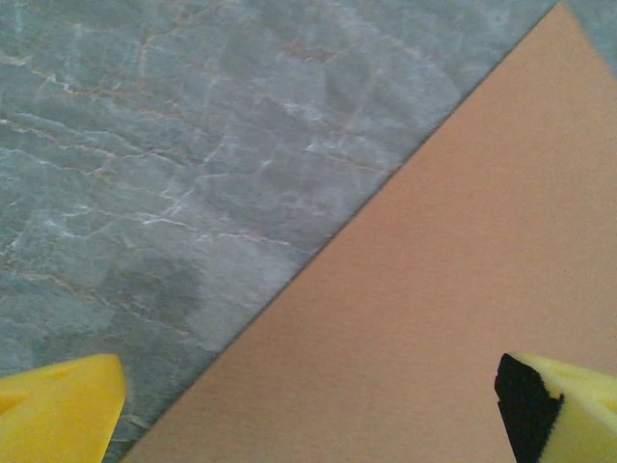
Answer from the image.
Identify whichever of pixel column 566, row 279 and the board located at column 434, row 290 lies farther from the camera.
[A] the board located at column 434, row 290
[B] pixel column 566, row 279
[B] pixel column 566, row 279
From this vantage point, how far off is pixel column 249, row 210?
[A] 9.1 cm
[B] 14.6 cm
[B] 14.6 cm
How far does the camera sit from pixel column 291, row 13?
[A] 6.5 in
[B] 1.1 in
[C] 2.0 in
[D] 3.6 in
[A] 6.5 in
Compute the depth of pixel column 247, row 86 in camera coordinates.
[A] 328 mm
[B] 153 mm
[B] 153 mm
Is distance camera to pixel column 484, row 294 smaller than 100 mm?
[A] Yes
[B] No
[B] No
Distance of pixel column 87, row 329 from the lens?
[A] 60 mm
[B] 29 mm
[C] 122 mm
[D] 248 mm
[C] 122 mm
